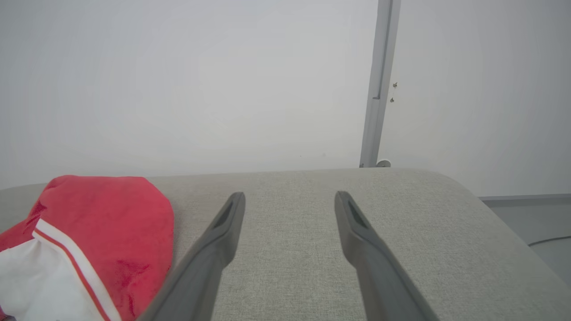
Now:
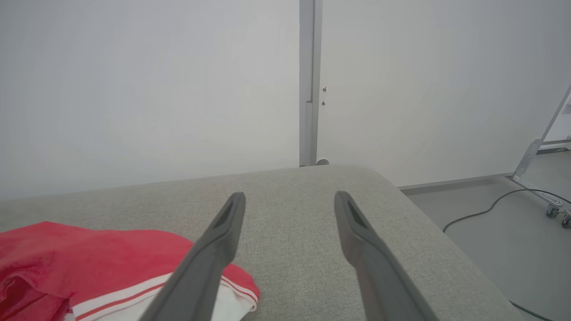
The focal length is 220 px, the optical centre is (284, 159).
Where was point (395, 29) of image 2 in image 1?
[486, 17]
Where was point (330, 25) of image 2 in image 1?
[409, 14]
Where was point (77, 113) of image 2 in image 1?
[156, 104]
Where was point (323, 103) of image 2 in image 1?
[391, 100]
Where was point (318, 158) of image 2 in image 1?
[379, 158]
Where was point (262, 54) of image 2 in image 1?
[332, 47]
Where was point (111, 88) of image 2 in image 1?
[186, 81]
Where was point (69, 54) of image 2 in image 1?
[153, 49]
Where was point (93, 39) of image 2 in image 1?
[173, 35]
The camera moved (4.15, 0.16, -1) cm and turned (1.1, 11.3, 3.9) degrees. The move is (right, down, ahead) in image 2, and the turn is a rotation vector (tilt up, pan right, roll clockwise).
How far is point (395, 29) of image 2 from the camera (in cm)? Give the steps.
Same point in image 1: (486, 17)
Lens distortion: too large to triangulate
Depth ≈ 56.7 cm
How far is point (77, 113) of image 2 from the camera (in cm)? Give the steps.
Same point in image 1: (156, 104)
Lens distortion: too large to triangulate
Depth ≈ 47.9 cm
